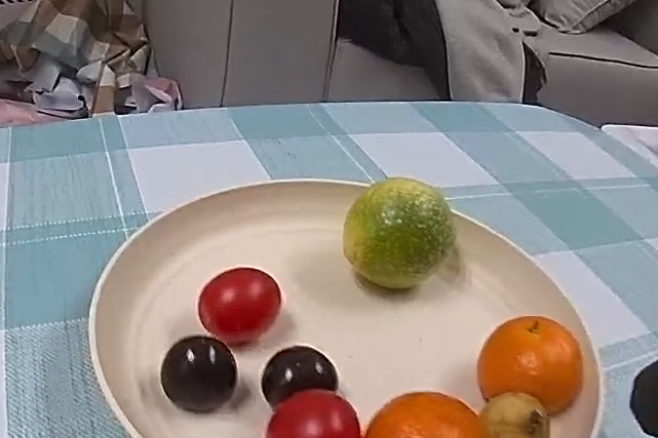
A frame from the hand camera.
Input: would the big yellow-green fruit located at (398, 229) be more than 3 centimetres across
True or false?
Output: True
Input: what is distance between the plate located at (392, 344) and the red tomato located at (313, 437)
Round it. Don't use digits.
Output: Nine centimetres
